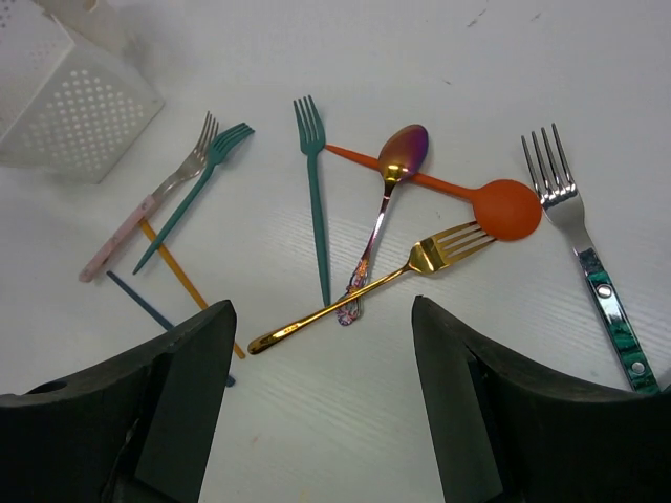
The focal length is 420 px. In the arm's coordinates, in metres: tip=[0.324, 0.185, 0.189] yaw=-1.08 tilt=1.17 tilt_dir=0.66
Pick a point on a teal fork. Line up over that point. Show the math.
Teal fork: at (232, 136)
Spot straight below the gripper: (418, 336)
Gap right in the image ≈ -0.154 m
Gap up in the image ≈ 0.183 m
Image right, in the arm's axes = (cos(yaw), sin(yaw)) = (cos(-1.08), sin(-1.08)) = (0.471, -0.882)
Image up, in the arm's axes = (-sin(yaw), cos(yaw)) = (0.882, 0.471)
Move = gap right × image right + gap up × image up = -0.154 × (0.471, -0.882) + 0.183 × (0.882, 0.471) = (0.089, 0.222) m
New position = tip + move = (0.324, 0.185) + (0.089, 0.222) = (0.413, 0.407) m
Length of the move = √(0.089² + 0.222²) = 0.239 m
Lined up before the move (within 0.02 m)? 0.239 ≥ 0.02, so no
